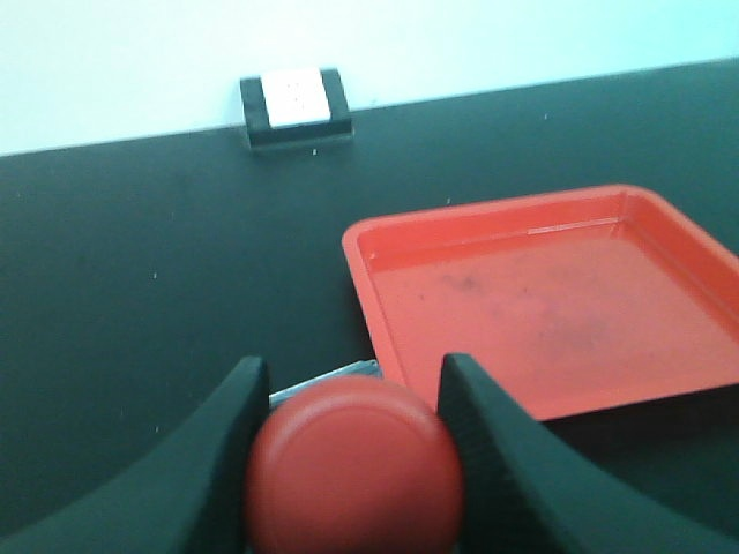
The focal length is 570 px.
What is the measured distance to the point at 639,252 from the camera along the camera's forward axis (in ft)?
1.85

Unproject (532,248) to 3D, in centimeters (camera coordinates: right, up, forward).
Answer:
(17.4, 0.4, 57.4)

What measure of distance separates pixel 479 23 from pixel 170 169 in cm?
50.8

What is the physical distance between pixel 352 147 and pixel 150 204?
0.912ft

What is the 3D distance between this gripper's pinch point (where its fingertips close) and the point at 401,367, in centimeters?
33.7

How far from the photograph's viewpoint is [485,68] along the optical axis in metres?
0.92

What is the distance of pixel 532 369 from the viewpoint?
444 millimetres

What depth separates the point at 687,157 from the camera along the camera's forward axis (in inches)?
28.64

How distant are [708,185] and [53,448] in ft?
2.33

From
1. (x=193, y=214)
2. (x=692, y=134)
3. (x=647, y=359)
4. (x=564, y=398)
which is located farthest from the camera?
(x=692, y=134)

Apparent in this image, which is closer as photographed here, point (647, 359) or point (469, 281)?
point (647, 359)

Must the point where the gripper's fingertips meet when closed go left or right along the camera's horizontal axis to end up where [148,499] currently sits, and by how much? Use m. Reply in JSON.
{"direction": "left", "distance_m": 0.026}

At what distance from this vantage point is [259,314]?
515mm

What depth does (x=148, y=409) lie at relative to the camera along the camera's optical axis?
433 millimetres

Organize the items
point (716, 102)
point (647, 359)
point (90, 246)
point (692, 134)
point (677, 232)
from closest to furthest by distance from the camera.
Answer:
point (647, 359) < point (677, 232) < point (90, 246) < point (692, 134) < point (716, 102)

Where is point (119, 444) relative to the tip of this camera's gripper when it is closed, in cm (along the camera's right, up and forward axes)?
(-17.1, -10.7, 28.8)

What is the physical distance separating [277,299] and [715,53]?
0.94 meters

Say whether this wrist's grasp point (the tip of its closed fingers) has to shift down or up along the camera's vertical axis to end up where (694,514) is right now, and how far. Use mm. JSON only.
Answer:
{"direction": "down", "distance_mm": 130}

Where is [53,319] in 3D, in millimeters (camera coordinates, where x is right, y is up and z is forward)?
(-278, -61, 523)

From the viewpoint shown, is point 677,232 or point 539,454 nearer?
point 539,454

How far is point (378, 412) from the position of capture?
95 mm

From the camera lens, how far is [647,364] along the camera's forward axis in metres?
0.45

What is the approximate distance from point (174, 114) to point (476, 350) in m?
0.60

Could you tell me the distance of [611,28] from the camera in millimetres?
935

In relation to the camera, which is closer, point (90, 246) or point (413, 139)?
point (90, 246)

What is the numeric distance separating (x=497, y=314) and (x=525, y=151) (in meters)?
0.34

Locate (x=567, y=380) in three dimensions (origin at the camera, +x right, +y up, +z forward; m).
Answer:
(0.158, -0.097, 0.435)
